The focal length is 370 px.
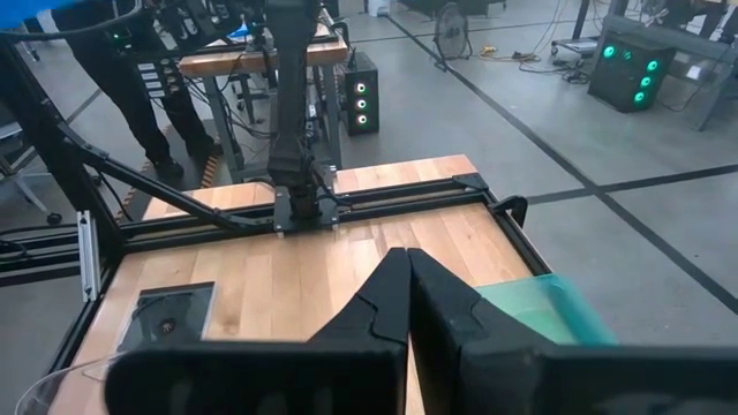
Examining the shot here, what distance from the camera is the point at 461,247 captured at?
2.219 feet

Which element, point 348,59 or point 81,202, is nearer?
point 81,202

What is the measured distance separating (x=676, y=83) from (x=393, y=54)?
279.5cm

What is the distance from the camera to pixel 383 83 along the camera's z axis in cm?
374.1

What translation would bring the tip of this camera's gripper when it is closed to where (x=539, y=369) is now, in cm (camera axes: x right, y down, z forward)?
(0.7, -0.2, -7.2)

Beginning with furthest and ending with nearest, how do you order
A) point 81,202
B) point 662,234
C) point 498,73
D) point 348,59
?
point 498,73 > point 348,59 > point 662,234 > point 81,202

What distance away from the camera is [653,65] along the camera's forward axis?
287.6cm

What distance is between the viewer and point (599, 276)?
5.657ft

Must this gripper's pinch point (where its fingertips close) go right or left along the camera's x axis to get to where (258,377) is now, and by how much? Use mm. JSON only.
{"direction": "left", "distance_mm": 21}

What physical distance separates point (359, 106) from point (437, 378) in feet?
9.09

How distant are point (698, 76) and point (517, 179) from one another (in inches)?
74.16

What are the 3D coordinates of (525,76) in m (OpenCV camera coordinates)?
(1.613, -1.318, 3.761)

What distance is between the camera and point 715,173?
232.3cm

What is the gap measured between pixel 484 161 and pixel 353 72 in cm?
110.4

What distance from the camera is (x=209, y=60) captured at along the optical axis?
5.489 feet

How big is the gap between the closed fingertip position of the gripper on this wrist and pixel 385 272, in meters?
0.02

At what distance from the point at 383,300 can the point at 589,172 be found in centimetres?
274.8

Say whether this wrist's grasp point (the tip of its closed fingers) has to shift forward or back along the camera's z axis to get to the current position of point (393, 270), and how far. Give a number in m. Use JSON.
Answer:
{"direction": "back", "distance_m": 0.022}

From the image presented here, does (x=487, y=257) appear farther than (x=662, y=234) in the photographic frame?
No

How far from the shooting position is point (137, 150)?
270.9 cm

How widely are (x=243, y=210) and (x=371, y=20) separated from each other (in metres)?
5.64

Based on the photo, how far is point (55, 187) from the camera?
2366 millimetres

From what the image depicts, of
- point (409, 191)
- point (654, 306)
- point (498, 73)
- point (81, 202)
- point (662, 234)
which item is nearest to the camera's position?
point (81, 202)

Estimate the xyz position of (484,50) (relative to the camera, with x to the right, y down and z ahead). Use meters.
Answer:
(1.394, -1.843, 4.365)

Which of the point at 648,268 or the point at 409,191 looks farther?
the point at 648,268

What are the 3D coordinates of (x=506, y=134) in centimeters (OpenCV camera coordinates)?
(107.2, -54.9, 283.8)

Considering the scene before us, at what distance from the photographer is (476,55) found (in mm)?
4339
